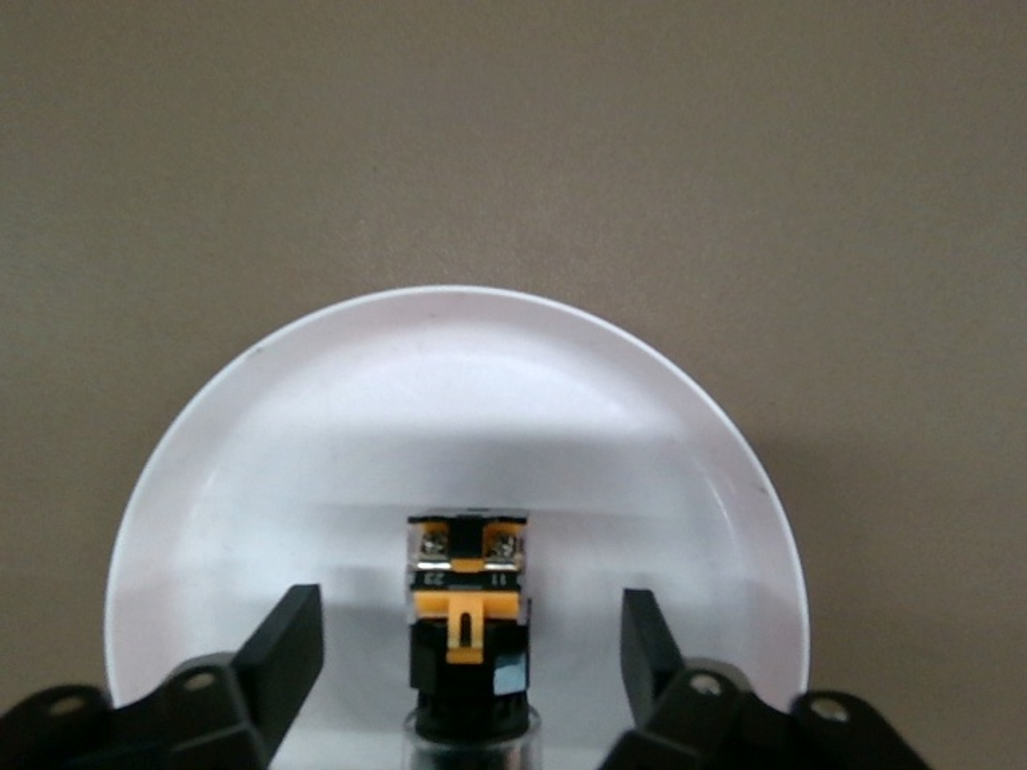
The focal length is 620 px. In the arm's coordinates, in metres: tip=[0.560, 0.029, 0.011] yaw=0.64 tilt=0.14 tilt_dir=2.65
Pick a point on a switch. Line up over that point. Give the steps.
Switch: at (464, 620)
Going straight down, the gripper lands at: (476, 613)
Offset right in the picture ≈ 0.000 m
Offset up in the picture ≈ 0.007 m
Picture right, in the arm's axes = (cos(yaw), sin(yaw)) = (cos(0.64), sin(0.64)) = (0.802, 0.597)
Picture up, in the arm's axes = (-sin(yaw), cos(yaw)) = (-0.597, 0.802)
Move = offset right * picture right + offset up * picture up = 0.000 * (0.802, 0.597) + 0.007 * (-0.597, 0.802) = (-0.004, 0.006) m
New position = tip + move = (0.560, 0.029) + (-0.004, 0.006) = (0.556, 0.035) m
Distance to move = sqrt((-0.004)^2 + 0.006^2) = 0.007 m
Lined up to begin with (within 0.02 m)? 0.007 < 0.02, so yes
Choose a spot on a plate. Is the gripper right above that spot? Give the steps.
Plate: at (464, 385)
Going straight down, the gripper lands at: (476, 613)
Offset right in the picture ≈ -0.003 m
Offset up in the picture ≈ 0.061 m
Picture right, in the arm's axes = (cos(yaw), sin(yaw)) = (cos(0.64), sin(0.64)) = (0.802, 0.597)
Picture up, in the arm's axes = (-sin(yaw), cos(yaw)) = (-0.597, 0.802)
Move = offset right * picture right + offset up * picture up = -0.003 * (0.802, 0.597) + 0.061 * (-0.597, 0.802) = (-0.039, 0.047) m
New position = tip + move = (0.560, 0.029) + (-0.039, 0.047) = (0.521, 0.076) m
Distance to move = sqrt((-0.039)^2 + 0.047^2) = 0.061 m
Lined up (within 0.02 m)? 0.061 >= 0.02, so no
